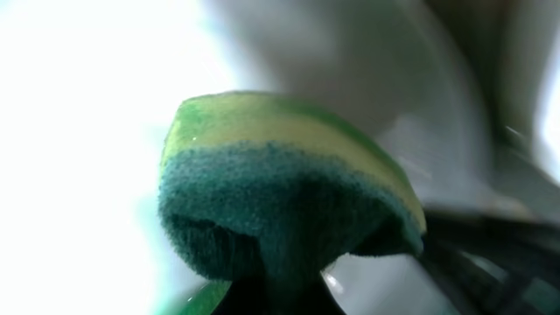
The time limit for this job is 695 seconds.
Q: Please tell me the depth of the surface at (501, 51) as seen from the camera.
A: About 4 inches from the camera.
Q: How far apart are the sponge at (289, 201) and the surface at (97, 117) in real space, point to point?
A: Approximately 2 inches.
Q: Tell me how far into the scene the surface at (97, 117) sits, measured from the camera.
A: 3 inches, roughly.
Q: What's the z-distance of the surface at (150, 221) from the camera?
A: Maybe 3 inches.
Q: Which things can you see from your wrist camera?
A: I can see a bent green and yellow sponge-like object, dark gripper parts at the bottom edge, and a blurry pale and dark background.
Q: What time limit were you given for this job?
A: The time limit for this job is 695 seconds.
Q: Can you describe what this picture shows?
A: It is a close-up of a folded, spongy piece with a teal-green layer and a yellow-green layer, against a blurred background that is bright white on the left and darker on the right.
